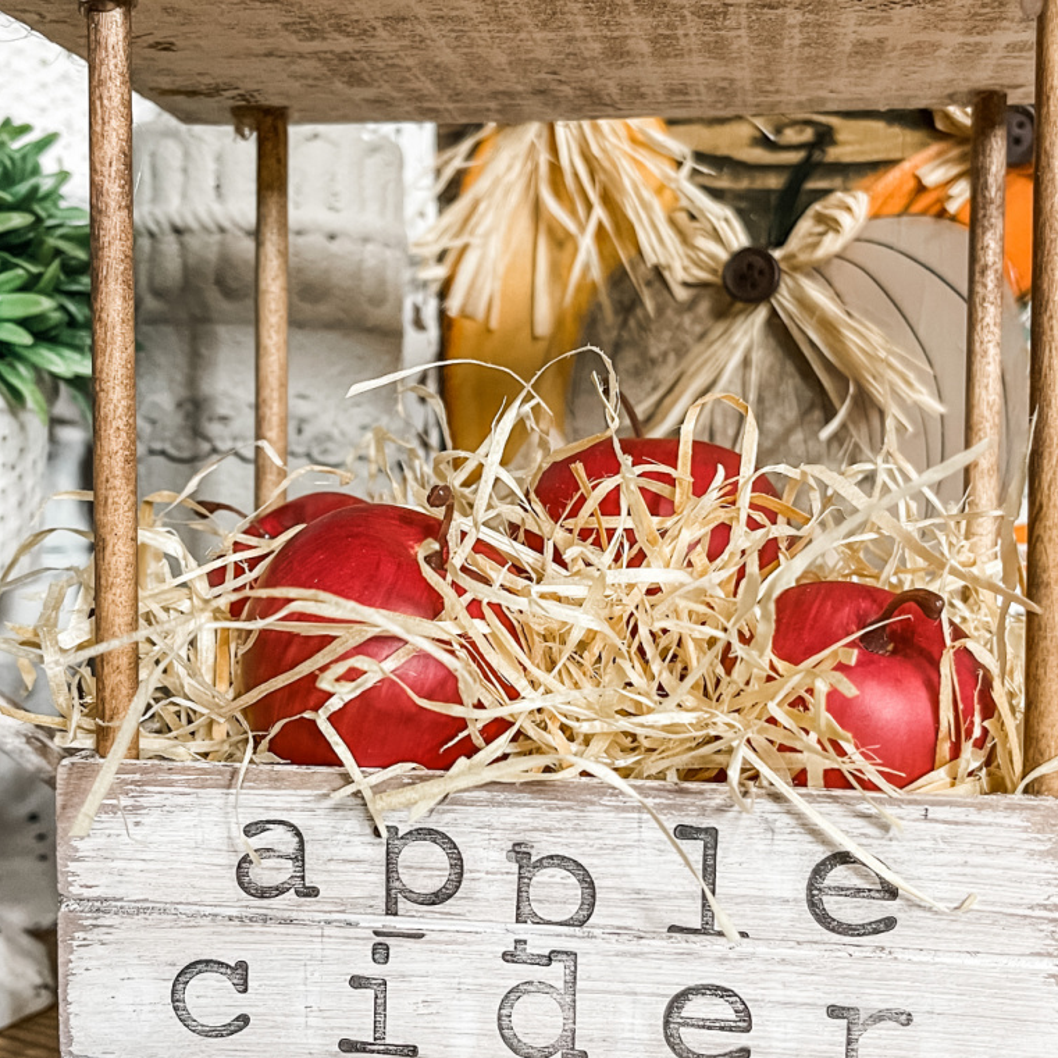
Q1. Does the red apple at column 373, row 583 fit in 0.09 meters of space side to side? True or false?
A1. true

